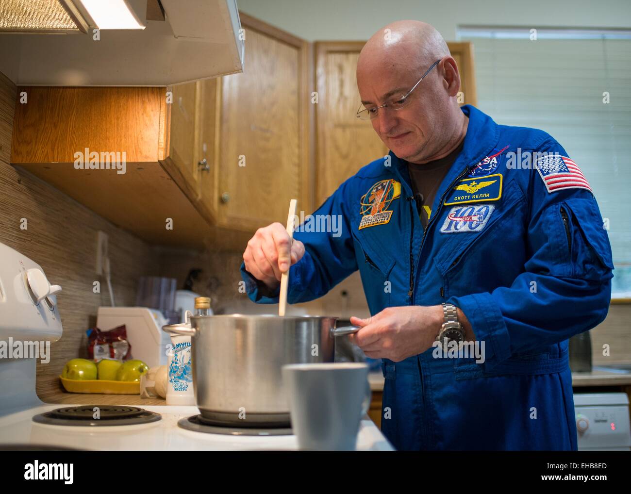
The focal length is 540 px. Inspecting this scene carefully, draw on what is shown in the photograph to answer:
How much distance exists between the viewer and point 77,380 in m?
1.10

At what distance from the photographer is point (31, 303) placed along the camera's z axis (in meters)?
0.82

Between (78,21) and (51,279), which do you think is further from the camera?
(51,279)

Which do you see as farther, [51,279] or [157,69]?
[51,279]

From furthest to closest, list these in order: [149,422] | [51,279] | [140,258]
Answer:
1. [140,258]
2. [51,279]
3. [149,422]

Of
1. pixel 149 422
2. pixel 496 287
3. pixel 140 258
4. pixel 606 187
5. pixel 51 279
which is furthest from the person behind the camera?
pixel 606 187

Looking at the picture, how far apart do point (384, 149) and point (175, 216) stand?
88 centimetres

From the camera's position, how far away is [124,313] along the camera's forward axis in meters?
1.38

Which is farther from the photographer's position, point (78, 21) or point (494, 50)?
point (494, 50)

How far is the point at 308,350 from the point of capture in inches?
21.3

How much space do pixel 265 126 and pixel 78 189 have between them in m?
0.88

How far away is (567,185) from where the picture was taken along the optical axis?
800mm

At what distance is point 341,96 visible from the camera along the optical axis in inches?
81.0

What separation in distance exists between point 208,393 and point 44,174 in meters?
0.69

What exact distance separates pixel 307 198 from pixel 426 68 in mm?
1060

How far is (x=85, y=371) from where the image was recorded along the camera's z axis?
1126mm

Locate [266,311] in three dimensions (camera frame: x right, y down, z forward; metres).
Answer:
(-0.20, 0.27, 2.21)

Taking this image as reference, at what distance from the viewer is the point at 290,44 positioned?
6.66 feet

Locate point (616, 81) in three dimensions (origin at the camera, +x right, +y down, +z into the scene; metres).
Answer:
(1.36, -0.75, 2.41)

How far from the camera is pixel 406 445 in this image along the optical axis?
2.93 feet

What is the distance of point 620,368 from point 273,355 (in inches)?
81.6

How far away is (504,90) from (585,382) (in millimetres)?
1391

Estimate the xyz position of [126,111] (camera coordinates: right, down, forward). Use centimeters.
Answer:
(-35, -25, 98)
